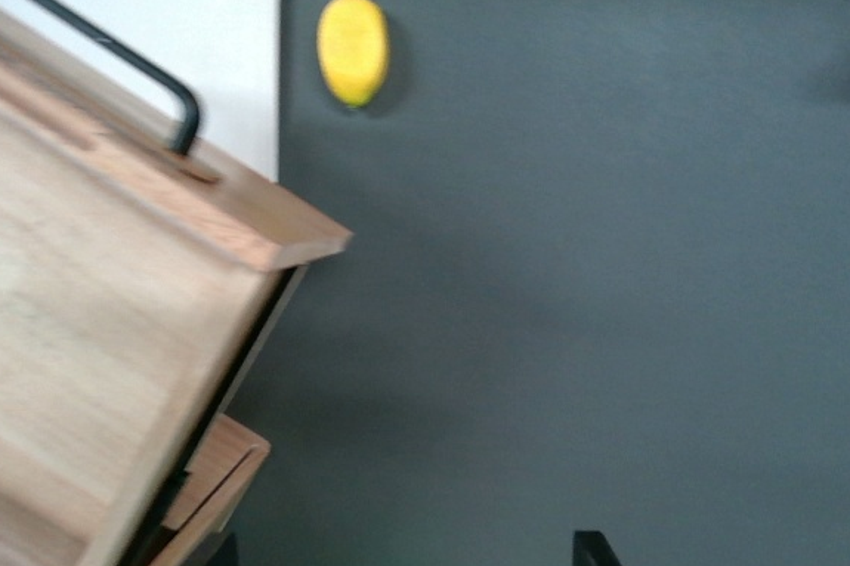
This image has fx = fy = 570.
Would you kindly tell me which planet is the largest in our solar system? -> Jupiter.
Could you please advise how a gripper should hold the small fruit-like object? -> Gently, around its middle, without squeezing hard.
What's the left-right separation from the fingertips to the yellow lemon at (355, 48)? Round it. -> 2 inches to the left
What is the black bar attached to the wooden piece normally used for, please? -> As a handle for pulling it open.
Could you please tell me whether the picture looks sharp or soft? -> The picture looks rather soft and slightly blurry.
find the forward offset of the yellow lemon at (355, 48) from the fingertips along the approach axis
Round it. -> 13 inches
